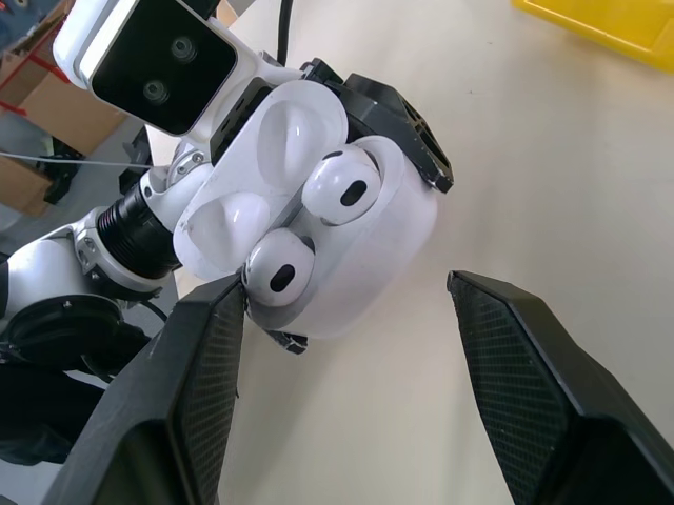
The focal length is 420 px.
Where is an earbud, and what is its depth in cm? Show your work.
Position in the image: (342, 186)
Endpoints: (319, 217), (368, 155)
Apparent size = √((368 - 319)² + (217 - 155)²) = 79 px
Real size ≈ 1.9 cm
Depth = focal length · real size / apparent size = 420 · 1.9 / 79 = 10.1 cm
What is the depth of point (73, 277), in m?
0.26
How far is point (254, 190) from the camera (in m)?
0.11
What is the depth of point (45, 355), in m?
0.26
